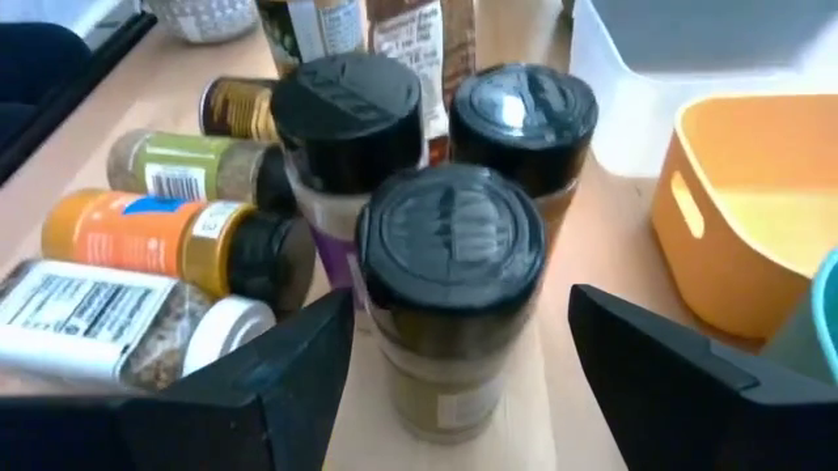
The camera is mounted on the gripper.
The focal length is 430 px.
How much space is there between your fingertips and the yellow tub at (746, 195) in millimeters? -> about 213 mm
